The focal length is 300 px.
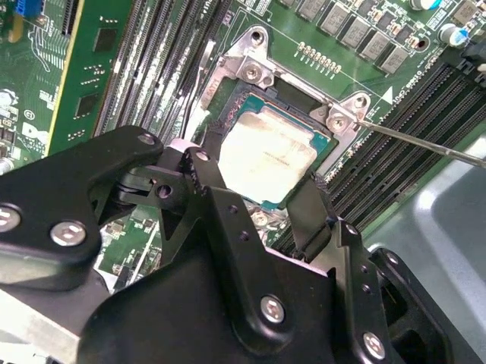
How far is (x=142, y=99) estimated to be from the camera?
14.2 cm

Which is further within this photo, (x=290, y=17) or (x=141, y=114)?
(x=141, y=114)

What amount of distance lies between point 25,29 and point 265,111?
11.0 cm

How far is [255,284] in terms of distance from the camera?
2.57 inches

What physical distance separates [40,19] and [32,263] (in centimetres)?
12.1

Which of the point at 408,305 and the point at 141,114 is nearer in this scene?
the point at 408,305

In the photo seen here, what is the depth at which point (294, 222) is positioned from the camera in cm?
14.4

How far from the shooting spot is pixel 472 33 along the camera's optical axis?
11.9cm

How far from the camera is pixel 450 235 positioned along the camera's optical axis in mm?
145

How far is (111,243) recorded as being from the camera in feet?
0.662

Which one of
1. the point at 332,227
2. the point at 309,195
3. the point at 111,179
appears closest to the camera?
the point at 111,179

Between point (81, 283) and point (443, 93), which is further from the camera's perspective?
point (443, 93)

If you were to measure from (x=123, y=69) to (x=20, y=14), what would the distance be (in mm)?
41

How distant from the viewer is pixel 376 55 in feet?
0.404

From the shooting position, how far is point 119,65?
0.132 metres

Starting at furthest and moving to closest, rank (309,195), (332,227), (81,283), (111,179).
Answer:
(309,195) → (332,227) → (111,179) → (81,283)

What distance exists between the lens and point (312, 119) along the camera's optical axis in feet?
0.469

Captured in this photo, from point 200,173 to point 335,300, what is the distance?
57 mm

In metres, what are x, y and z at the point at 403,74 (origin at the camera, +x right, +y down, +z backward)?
(0.071, -0.047, -0.132)

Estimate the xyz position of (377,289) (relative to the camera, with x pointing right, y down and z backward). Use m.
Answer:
(0.040, 0.032, -0.087)

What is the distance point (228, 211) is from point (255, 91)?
7.2 cm

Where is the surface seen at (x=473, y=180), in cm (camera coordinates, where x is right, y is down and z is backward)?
(11.5, 0.0, -14.7)

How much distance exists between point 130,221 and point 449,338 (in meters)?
0.167
